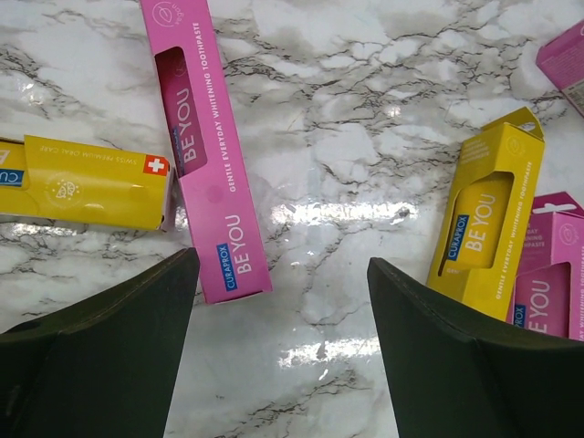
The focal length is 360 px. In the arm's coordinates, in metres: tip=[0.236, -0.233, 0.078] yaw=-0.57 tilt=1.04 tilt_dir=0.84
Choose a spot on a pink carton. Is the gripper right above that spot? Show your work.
Pink carton: pixel (225, 236)
Spot straight below the gripper: (267, 269)
Error right in the image ≈ -0.021 m
Error up in the image ≈ 0.015 m
Image right, in the arm's axes = (cos(yaw), sin(yaw)) = (cos(-0.57), sin(-0.57)) = (0.842, -0.540)
Image up, in the arm's axes = (-sin(yaw), cos(yaw)) = (0.540, 0.842)
Move = error right × image right + error up × image up = -0.021 × (0.842, -0.540) + 0.015 × (0.540, 0.842) = (-0.010, 0.024) m
New position = tip + move = (0.236, -0.233) + (-0.010, 0.024) = (0.226, -0.209) m
Length of the move = √((-0.010)² + 0.024²) = 0.026 m
Lined up (within 0.02 m)? 0.026 ≥ 0.02, so no
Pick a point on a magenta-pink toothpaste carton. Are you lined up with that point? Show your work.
Magenta-pink toothpaste carton: pixel (548, 306)
Spot straight below the gripper: (267, 269)
Error right in the image ≈ 0.182 m
Error up in the image ≈ -0.022 m
Image right, in the arm's axes = (cos(yaw), sin(yaw)) = (cos(-0.57), sin(-0.57)) = (0.842, -0.540)
Image up, in the arm's axes = (-sin(yaw), cos(yaw)) = (0.540, 0.842)
Move = error right × image right + error up × image up = 0.182 × (0.842, -0.540) + (-0.022) × (0.540, 0.842) = (0.141, -0.117) m
New position = tip + move = (0.236, -0.233) + (0.141, -0.117) = (0.377, -0.350) m
Length of the move = √(0.141² + (-0.117)²) = 0.183 m
Lined up (within 0.02 m)? 0.183 ≥ 0.02, so no
